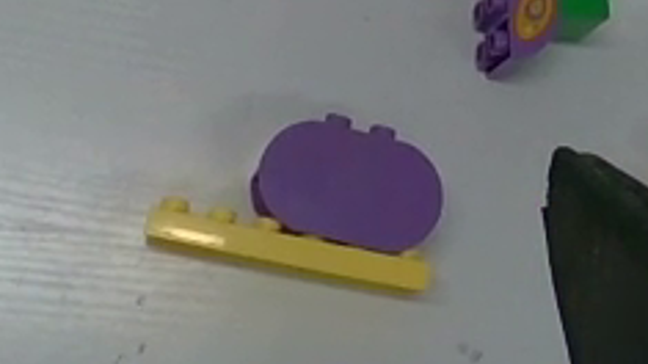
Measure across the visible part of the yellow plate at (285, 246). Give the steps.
Physical size ≈ 9.6 cm
Opposite edges: (147, 217), (429, 281)
Size in the image = √((429 − 147)² + (281 − 217)²) = 289 px
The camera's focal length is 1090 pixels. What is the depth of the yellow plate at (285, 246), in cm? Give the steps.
Distance = focal length × physical size ÷ size in the image = 1090 × 9.6 ÷ 289 = 36.2 cm
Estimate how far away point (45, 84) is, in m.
0.389
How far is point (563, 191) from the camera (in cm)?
13.8
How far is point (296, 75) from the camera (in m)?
0.402
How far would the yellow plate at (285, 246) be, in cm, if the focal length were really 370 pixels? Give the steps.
Distance = focal length × physical size ÷ size in the image = 370 × 9.6 ÷ 289 = 12.3 cm
